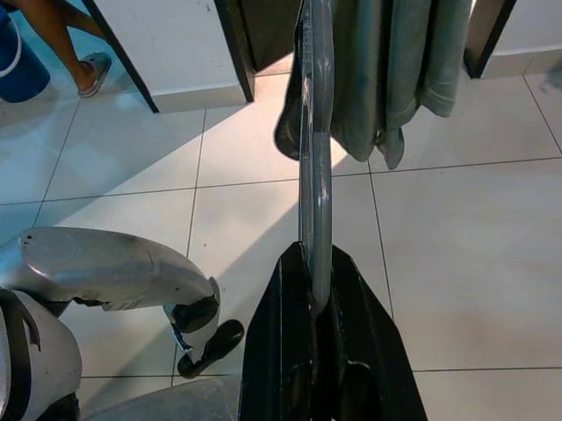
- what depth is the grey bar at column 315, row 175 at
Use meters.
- 0.072 m
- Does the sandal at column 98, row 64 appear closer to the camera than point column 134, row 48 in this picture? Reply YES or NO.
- NO
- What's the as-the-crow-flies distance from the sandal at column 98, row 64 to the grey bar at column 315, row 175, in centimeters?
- 158.9 cm
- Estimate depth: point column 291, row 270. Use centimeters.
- 8.0 cm
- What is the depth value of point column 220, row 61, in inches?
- 41.6 in
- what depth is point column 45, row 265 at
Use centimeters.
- 34.9 cm
